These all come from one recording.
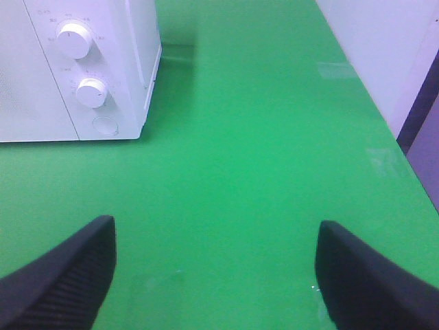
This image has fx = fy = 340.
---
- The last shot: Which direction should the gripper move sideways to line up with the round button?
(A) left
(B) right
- A
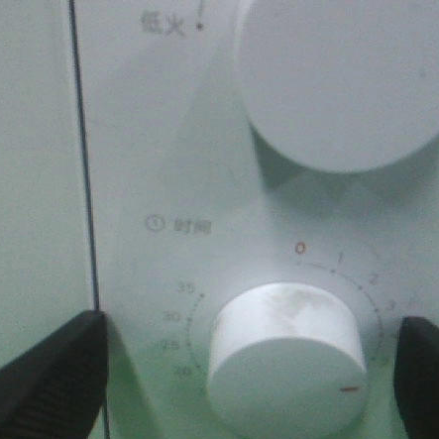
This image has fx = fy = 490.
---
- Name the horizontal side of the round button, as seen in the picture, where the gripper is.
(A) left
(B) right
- A
